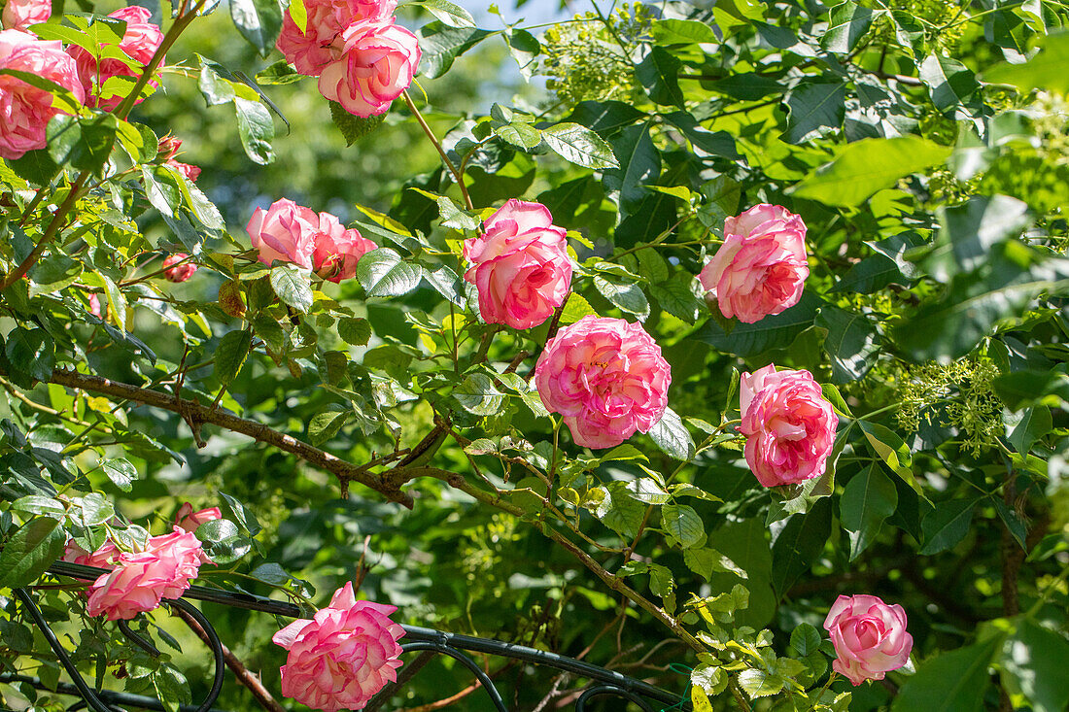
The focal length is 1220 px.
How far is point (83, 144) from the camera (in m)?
0.551
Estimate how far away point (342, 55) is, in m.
0.662
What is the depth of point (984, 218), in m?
0.435
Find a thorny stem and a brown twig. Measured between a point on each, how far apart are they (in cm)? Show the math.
Thorny stem: pixel (439, 150), depth: about 75.1 cm
Brown twig: pixel (236, 426), depth: about 75.0 cm
Gap in the image plane: about 21.2 cm
Depth gap = 75.1 - 75.0 = 0.1 cm
Total distance = sqrt(gap in the image plane^2 + depth gap^2) = sqrt(21.2^2 + 0.1^2) = 21.2 cm
